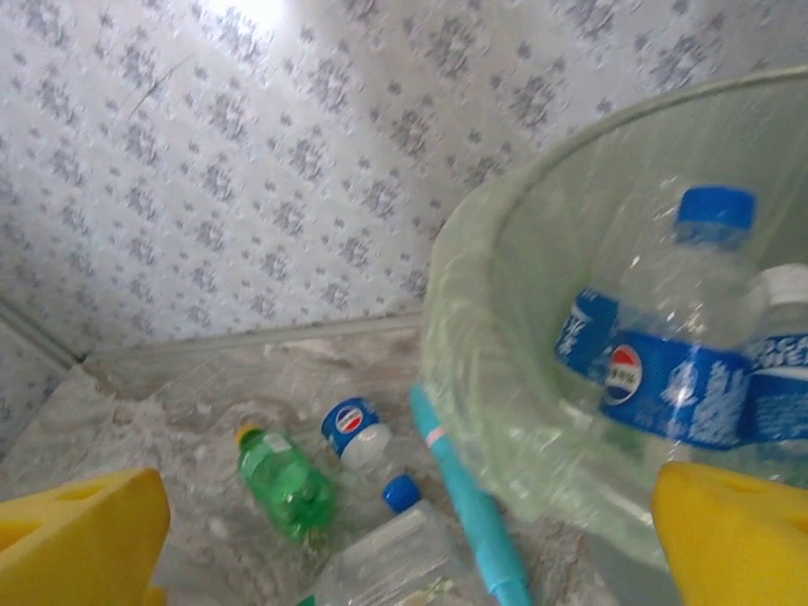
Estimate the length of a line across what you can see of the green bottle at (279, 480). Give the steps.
Real size ≈ 5.8 cm
Edges: (259, 501), (306, 456)
Apparent size = √((306 − 259)² + (501 − 456)²) = 65 px
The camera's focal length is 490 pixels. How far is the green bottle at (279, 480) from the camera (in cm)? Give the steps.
Depth = focal length × real size ÷ apparent size = 490 × 5.8 ÷ 65 = 43.7 cm
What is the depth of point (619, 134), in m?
0.277
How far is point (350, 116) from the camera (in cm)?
47.2
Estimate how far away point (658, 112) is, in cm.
27.4
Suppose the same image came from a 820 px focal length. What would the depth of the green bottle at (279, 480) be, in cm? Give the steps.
Depth = focal length × real size ÷ apparent size = 820 × 5.8 ÷ 65 = 73.2 cm
